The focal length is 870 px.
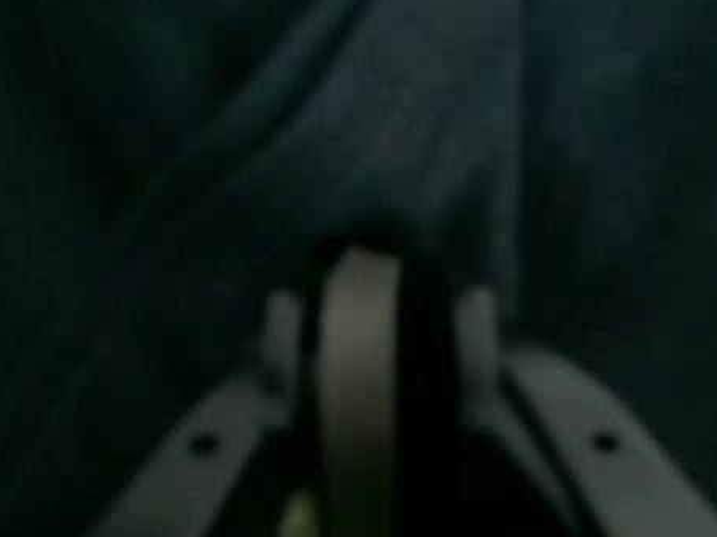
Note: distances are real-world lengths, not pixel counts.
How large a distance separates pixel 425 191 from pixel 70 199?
0.051 meters

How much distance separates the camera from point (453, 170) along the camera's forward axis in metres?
0.118

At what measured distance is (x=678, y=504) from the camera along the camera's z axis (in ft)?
0.229

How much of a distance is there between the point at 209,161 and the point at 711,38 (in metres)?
0.069

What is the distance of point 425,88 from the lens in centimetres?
11.7

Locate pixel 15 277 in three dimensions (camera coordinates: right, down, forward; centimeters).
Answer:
(-4.9, 0.2, 12.9)

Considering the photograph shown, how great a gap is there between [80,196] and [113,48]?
0.021 m

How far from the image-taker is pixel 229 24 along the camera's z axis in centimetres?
12.3

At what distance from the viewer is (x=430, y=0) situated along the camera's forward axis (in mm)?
116

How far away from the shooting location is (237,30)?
123 mm

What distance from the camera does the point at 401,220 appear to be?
11.8 cm

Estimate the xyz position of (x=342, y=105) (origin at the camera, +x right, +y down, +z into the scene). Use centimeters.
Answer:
(-0.2, -2.1, 11.6)

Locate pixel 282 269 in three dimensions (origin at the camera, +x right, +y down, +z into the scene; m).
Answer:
(-0.010, 0.000, 0.118)

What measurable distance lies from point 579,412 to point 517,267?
42 mm

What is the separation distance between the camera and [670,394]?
0.395ft

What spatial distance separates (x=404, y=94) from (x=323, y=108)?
0.011 metres

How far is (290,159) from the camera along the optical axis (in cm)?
11.6
